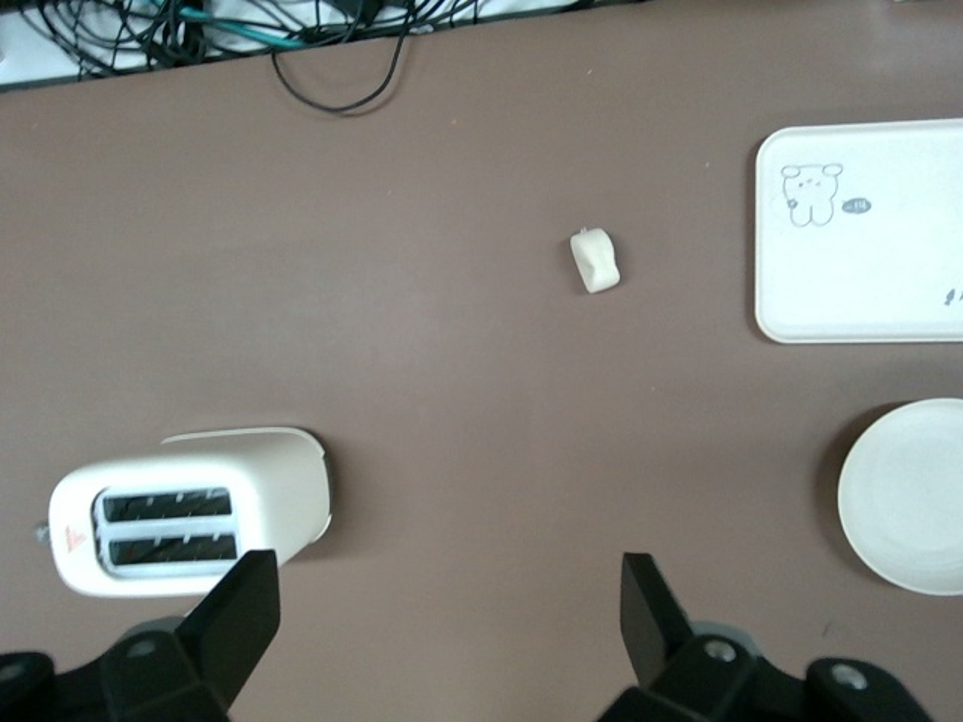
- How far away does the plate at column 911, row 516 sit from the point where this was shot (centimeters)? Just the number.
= 60.0
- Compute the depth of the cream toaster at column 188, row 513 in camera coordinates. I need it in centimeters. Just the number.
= 56.2
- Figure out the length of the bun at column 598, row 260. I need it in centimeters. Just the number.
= 6.6
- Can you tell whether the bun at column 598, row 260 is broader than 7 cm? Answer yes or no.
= no
